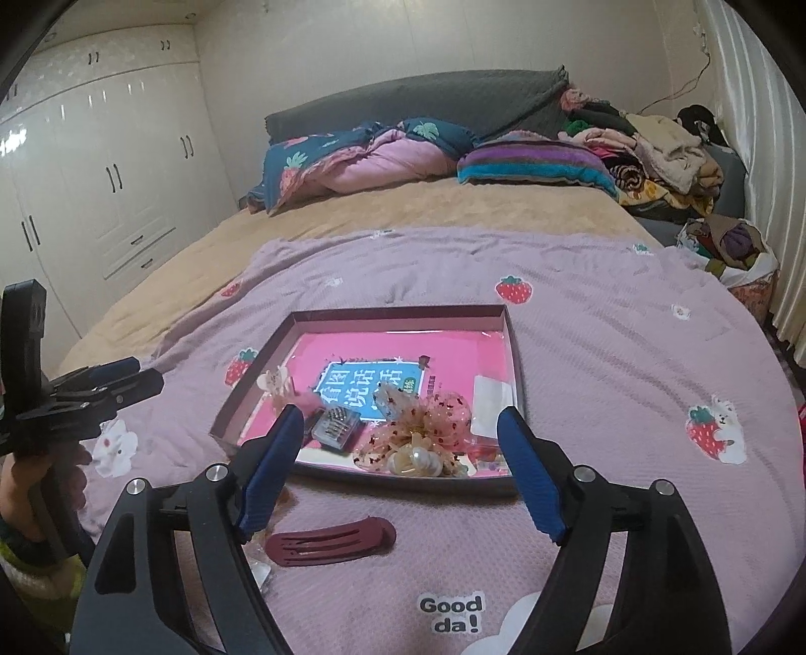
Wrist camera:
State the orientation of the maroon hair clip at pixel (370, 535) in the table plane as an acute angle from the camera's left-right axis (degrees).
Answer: approx. 13 degrees
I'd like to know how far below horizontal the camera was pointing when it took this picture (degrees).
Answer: approx. 36 degrees
